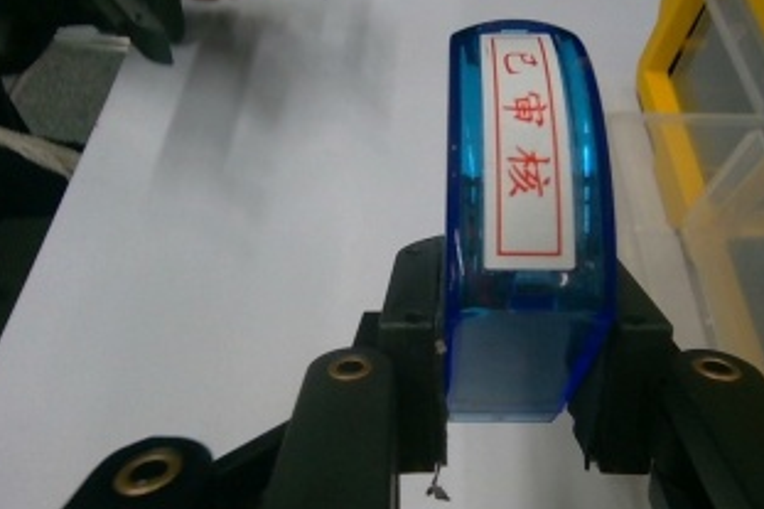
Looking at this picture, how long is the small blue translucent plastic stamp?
Roughly 0.066 metres at its longest.
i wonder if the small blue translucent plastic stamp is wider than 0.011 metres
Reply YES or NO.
YES
